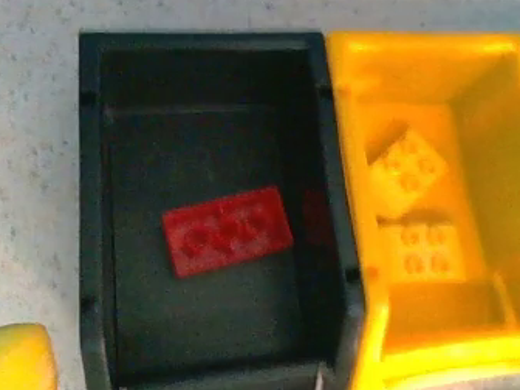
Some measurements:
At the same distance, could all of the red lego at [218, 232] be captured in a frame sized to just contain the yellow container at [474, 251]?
yes
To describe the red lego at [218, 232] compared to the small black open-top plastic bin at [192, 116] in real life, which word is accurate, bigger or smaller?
smaller
